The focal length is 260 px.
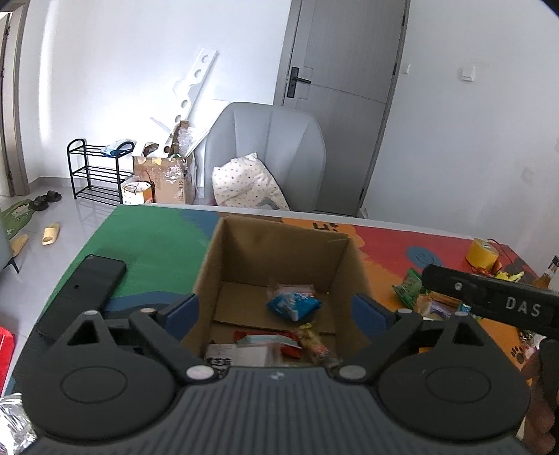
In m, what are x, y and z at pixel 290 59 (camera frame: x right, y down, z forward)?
(0.093, -1.216, 1.515)

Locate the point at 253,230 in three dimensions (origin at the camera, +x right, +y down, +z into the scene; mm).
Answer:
(-28, -4, 299)

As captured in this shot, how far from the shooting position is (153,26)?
1268 millimetres

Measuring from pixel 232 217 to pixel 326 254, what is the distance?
0.120 metres

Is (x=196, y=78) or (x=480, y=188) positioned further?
(x=196, y=78)

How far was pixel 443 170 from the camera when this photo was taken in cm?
113.4

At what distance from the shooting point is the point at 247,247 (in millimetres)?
309

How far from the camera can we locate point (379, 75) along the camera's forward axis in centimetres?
157.2

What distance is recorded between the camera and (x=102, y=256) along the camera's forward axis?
34.0cm

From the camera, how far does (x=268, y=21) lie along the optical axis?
1.351 meters

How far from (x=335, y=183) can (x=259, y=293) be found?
6.137 ft

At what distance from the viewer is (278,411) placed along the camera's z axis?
1.82 inches

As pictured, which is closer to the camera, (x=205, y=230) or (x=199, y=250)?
(x=199, y=250)

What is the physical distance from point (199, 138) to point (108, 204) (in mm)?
931

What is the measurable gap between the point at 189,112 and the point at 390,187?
4.939 feet

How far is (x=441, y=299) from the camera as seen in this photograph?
1.193 feet

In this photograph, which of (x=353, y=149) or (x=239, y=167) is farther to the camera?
(x=353, y=149)

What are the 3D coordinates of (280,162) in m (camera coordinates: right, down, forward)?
(0.013, -0.294, 1.035)

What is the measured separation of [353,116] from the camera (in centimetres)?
175.7

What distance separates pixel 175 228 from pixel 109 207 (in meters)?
1.758

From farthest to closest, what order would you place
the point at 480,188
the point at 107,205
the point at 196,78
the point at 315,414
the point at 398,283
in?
the point at 107,205, the point at 196,78, the point at 480,188, the point at 398,283, the point at 315,414

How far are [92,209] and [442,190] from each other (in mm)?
2387

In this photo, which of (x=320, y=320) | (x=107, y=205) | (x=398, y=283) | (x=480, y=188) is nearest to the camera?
(x=320, y=320)
